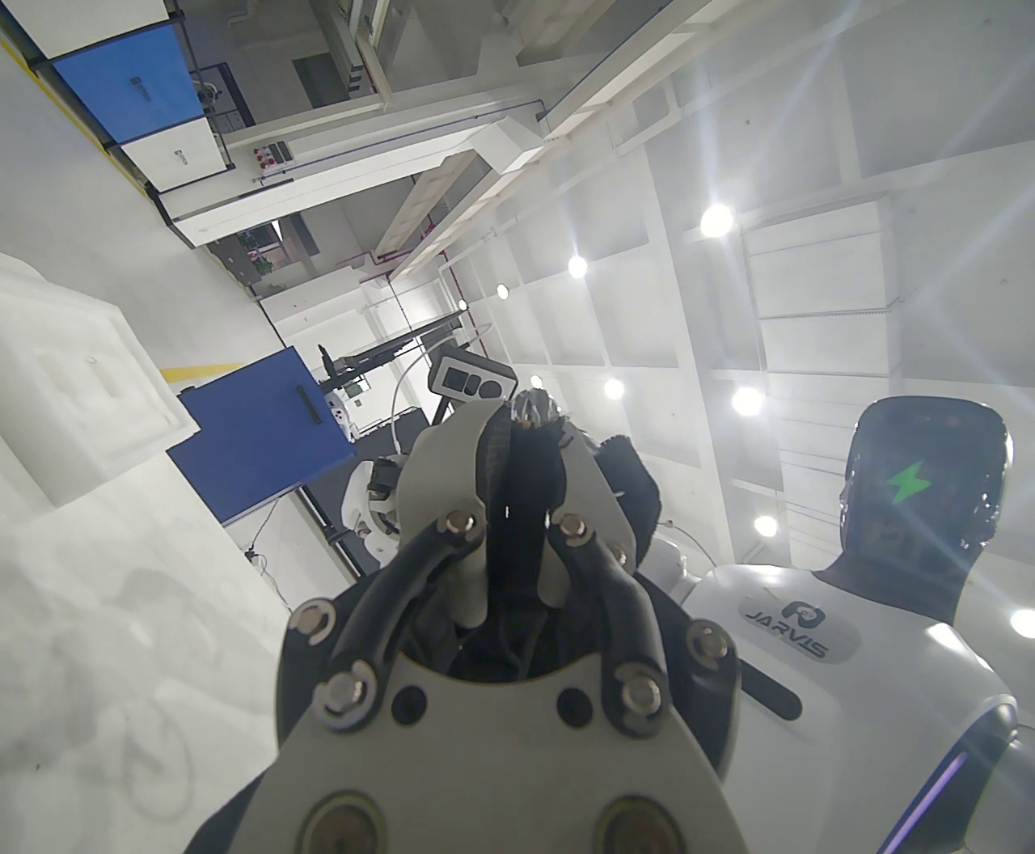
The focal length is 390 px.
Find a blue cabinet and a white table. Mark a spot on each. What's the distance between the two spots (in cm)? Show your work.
Blue cabinet: at (251, 436), depth: about 120.2 cm
White table: at (120, 645), depth: about 27.3 cm
Difference in the image plane: about 50.8 cm
Depth difference = 120.2 - 27.3 = 92.9 cm
Total distance = sqrt(difference in the image plane^2 + depth difference^2) = sqrt(50.8^2 + 92.9^2) = 105.9 cm
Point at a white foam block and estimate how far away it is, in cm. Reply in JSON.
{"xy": [74, 386], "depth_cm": 33.6}
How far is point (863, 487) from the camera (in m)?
0.435
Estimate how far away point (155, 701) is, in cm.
27.3
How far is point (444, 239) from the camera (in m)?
6.292
